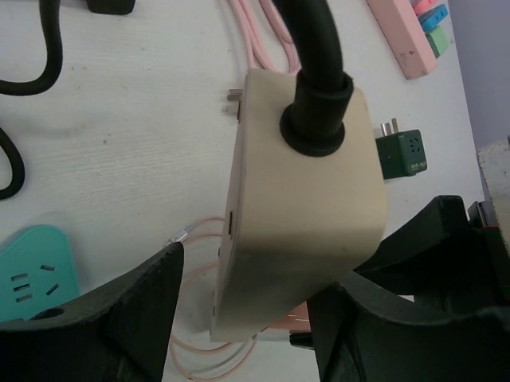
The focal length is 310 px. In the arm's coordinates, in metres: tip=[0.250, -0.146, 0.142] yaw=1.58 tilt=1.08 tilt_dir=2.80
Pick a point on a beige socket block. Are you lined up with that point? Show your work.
Beige socket block: pixel (303, 183)
Spot straight below the gripper: (158, 240)
Gap right in the picture ≈ -0.039 m (measured parallel to the ground, though from here the point appears right of the landing spot)
Gap up in the picture ≈ 0.014 m
Picture right, in the arm's axes = (cos(yaw), sin(yaw)) = (cos(1.58), sin(1.58)) = (-0.009, 1.000)
Picture up, in the arm's axes = (-sin(yaw), cos(yaw)) = (-1.000, -0.009)
Move = gap right × picture right + gap up × picture up = -0.039 × (-0.009, 1.000) + 0.014 × (-1.000, -0.009) = (-0.014, -0.039) m
Goal = tip + move = (0.250, -0.146) + (-0.014, -0.039) = (0.236, -0.185) m
Distance to move = √((-0.014)² + (-0.039)²) = 0.041 m
Lined up (within 0.02 m)? 0.041 ≥ 0.02, so no
